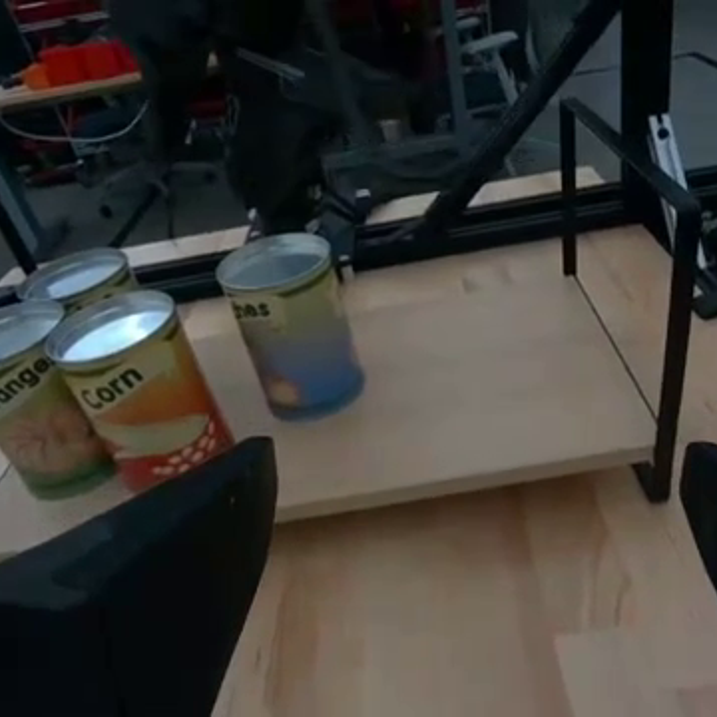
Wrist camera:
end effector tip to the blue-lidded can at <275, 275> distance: 11.4 in
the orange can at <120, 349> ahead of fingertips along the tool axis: 8.1 in
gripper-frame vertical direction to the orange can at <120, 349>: down
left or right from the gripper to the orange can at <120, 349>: left
